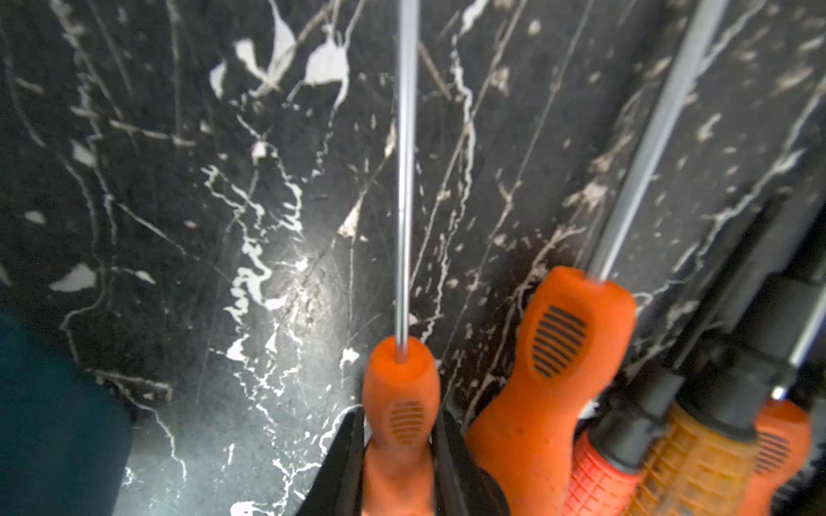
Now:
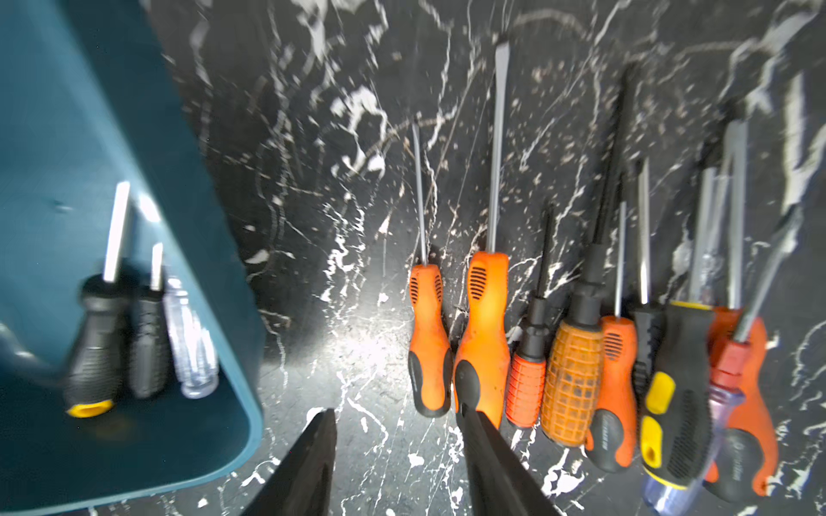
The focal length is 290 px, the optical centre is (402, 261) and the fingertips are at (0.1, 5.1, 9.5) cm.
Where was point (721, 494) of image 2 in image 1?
out of view
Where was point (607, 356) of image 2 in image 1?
[754, 469]
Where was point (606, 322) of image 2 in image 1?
[763, 415]
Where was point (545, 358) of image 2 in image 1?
[642, 466]
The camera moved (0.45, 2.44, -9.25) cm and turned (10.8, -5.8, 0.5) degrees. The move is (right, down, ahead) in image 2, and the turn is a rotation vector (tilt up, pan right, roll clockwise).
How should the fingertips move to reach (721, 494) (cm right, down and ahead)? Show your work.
In image 1: out of view, so can't triangulate
Depth ≈ 15.7 cm
Right of the camera ≈ 17.4 cm
Down from the camera ≈ 11.8 cm
Offset = (right, down, depth) − fingertips = (17.4, 11.8, 15.7) − (0.1, 5.1, 9.5) = (17.3, 6.7, 6.2) cm
Would closing now pinch that exact spot? no
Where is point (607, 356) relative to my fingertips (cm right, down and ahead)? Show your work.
In image 1: (754, 469)
Lens distortion: small
Corrected for the turn = (754, 469) rotated by (-10.8, 5.8, -0.5) degrees = (928, 610)
Disparity in x = 928 − 607 = 321 px
Pixels from centre = 928 − 402 = 526 px
Depth = (focal length × move right − pixels from centre × move ahead) ÷ disparity = (290 × 0.45 − 526 × (-9.25)) ÷ 321 = (130.5 − (-4865.5)) ÷ 321 = 4996 ÷ 321 = 15.6 cm
Right of the camera ≈ 11.1 cm
Down from the camera ≈ 4.8 cm
Offset = (right, down, depth) − fingertips = (11.1, 4.8, 15.6) − (0.1, 5.1, 9.5) = (11.0, -0.3, 6.1) cm
Would closing now pinch that exact spot? no
